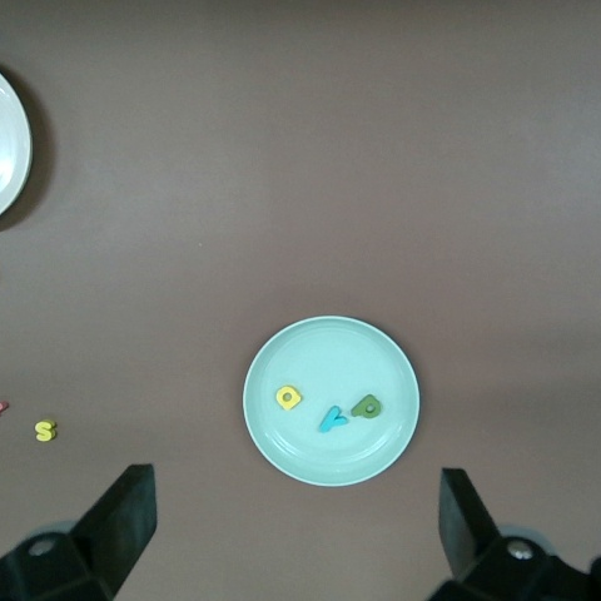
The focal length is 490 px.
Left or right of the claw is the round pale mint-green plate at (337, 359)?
right
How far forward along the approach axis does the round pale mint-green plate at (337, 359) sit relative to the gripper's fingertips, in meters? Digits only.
0.389
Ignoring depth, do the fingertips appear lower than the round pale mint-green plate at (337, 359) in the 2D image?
yes
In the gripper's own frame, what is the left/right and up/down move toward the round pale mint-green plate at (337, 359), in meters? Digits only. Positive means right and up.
0.019, -0.051
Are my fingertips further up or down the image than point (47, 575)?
up
